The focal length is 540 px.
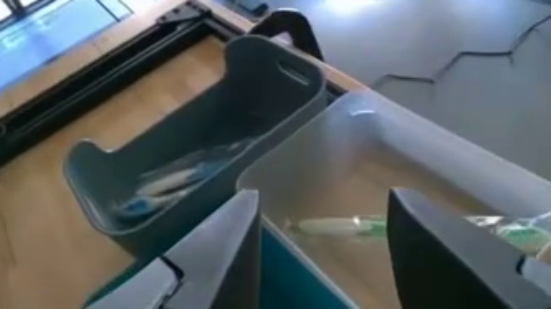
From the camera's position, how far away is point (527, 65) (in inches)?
66.74

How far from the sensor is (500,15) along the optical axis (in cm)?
191.4

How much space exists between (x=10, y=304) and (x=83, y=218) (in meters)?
0.092

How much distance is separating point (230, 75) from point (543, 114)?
131.6cm

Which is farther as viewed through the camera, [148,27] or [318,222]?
[148,27]

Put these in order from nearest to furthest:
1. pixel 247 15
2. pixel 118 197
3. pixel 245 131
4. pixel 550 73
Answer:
pixel 118 197
pixel 245 131
pixel 550 73
pixel 247 15

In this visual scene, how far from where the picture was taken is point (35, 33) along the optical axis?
124.94 inches

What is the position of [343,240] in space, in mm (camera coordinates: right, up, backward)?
(48, -60, -383)

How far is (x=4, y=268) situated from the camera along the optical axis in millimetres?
494

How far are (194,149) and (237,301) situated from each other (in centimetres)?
43.8

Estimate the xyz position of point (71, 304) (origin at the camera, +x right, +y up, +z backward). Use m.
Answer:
(-0.163, -0.120, -0.438)

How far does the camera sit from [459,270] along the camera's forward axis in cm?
7.4

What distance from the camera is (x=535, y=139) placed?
148.3cm

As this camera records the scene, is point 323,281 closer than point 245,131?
Yes

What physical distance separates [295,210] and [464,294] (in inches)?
13.58

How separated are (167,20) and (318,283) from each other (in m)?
0.502

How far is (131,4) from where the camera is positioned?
304.7 centimetres

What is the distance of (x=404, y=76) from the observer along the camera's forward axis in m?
1.856

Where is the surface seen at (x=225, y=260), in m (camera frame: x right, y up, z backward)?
(-0.007, -0.014, -0.073)

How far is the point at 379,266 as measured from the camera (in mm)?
364

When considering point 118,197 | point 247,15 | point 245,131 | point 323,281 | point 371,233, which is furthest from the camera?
point 247,15

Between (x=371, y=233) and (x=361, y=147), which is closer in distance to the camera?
(x=371, y=233)

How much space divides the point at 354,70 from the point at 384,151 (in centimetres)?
160.7
